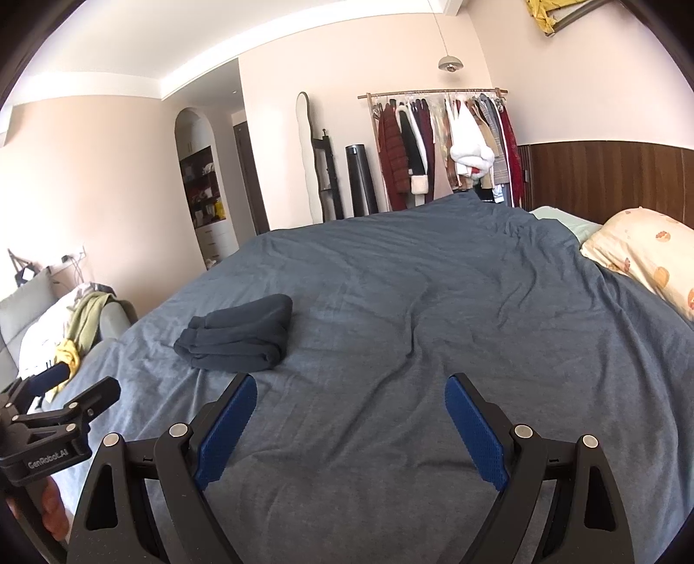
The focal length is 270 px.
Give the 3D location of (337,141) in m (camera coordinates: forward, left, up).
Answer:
(1.822, 0.105, 1.232)

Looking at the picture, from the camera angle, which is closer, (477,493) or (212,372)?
(477,493)

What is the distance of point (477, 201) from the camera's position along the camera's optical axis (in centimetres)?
140.6

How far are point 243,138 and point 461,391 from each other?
4.340 meters

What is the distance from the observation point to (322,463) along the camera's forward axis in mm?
268

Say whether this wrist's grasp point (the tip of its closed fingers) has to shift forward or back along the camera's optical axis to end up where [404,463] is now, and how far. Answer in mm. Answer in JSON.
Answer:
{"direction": "forward", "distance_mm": 123}

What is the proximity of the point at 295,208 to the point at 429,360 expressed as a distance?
202.4cm

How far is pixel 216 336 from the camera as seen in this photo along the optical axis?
0.502 m

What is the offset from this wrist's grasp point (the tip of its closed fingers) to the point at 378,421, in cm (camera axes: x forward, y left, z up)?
(18.4, -3.3, -11.5)

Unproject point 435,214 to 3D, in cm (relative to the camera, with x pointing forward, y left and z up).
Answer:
(135.2, -45.7, 46.5)

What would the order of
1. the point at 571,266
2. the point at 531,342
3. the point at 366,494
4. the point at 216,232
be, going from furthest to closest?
the point at 216,232, the point at 571,266, the point at 531,342, the point at 366,494

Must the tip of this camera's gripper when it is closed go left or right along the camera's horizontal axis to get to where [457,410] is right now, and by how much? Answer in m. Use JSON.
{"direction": "right", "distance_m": 0.042}

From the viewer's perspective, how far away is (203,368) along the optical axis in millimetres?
487

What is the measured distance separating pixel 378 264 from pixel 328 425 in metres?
0.598

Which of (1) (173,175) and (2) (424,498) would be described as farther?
(1) (173,175)

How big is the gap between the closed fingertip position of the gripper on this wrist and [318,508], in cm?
19.5

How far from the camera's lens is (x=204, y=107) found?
2518mm

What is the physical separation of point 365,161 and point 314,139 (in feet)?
1.411

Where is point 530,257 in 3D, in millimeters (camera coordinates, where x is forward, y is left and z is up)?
(661, -532, 128)

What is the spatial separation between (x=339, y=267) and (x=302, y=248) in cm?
40.6

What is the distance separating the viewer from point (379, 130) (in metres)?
1.537

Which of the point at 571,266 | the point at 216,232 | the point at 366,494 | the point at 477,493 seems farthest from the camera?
the point at 216,232

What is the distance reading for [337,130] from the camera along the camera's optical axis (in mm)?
1767

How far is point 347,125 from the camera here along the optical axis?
172.5 cm

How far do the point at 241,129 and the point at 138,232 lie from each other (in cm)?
241.3

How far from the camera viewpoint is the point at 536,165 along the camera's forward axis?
4.048ft

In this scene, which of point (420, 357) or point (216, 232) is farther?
point (216, 232)
